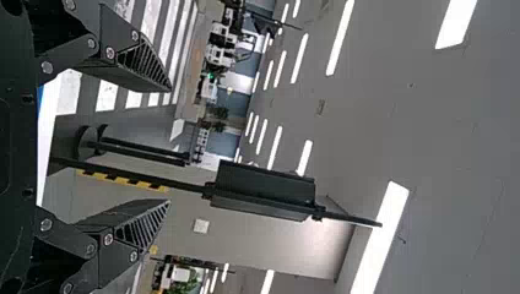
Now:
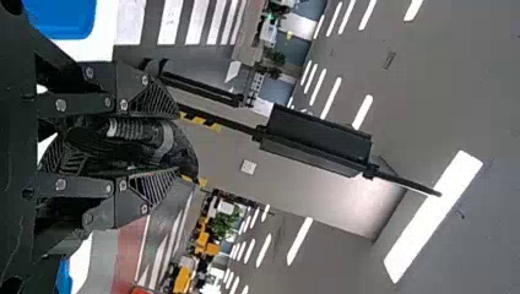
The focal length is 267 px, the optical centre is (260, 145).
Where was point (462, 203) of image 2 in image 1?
[401, 229]
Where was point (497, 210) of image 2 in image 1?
[428, 231]
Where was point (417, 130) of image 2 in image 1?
[353, 168]
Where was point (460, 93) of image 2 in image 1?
[380, 133]
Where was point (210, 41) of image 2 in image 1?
[151, 103]
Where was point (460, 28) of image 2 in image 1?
[369, 80]
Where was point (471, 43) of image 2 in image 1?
[380, 92]
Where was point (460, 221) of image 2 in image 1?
[403, 246]
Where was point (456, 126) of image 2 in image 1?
[383, 161]
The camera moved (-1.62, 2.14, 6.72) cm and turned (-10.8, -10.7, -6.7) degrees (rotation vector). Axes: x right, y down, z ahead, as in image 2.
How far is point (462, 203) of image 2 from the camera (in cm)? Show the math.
Same point in image 1: (401, 229)
Lens distortion: small
With the camera's turn undone = (401, 229) rotated by (10.8, 10.7, 6.7) degrees = (454, 203)
Shift in x = 454 - 462 = -8 px, too small to triangulate
Estimated depth ≈ 193.0 cm
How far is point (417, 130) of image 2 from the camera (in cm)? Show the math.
Same point in image 1: (353, 168)
Lens distortion: small
With the camera's turn undone = (353, 168) rotated by (10.8, 10.7, 6.7) degrees = (413, 132)
Shift in x = 413 - 417 = -4 px, too small to triangulate
Estimated depth ≈ 277.0 cm
